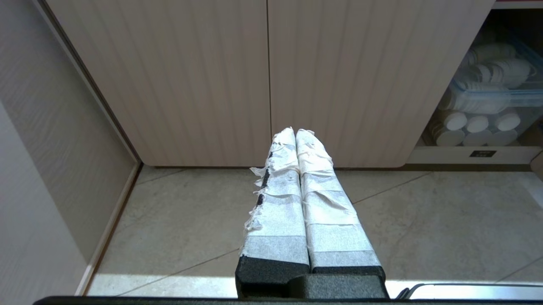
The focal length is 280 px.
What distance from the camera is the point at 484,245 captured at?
2.490 feet

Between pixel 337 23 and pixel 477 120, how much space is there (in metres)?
0.56

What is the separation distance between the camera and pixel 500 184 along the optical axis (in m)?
0.89

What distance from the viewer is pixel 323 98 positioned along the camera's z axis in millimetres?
677

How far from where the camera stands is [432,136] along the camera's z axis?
2.922 feet

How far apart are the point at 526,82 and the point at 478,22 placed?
18.86 inches

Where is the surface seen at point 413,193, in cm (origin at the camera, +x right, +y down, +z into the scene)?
(45.1, 12.2, 87.6)

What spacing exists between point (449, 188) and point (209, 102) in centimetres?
79.2

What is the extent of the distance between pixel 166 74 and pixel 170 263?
0.49m

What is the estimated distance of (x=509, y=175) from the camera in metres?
0.91

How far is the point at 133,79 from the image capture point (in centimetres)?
65.7

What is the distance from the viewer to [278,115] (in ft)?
2.38

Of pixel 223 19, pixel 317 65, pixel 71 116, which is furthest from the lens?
pixel 71 116

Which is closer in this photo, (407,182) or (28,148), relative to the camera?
(28,148)

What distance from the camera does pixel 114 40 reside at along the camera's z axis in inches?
22.92

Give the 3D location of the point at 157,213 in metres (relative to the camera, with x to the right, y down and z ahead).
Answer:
(-0.354, 0.180, 0.848)

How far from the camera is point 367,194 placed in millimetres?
882

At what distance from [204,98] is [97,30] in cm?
25.5

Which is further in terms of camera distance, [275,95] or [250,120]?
[250,120]

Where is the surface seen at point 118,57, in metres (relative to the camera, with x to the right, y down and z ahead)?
(-0.343, -0.218, 0.613)

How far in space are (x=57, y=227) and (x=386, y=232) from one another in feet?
2.76

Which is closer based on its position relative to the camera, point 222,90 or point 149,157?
point 222,90

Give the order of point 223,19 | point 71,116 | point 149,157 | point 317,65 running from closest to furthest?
point 223,19 < point 317,65 < point 71,116 < point 149,157
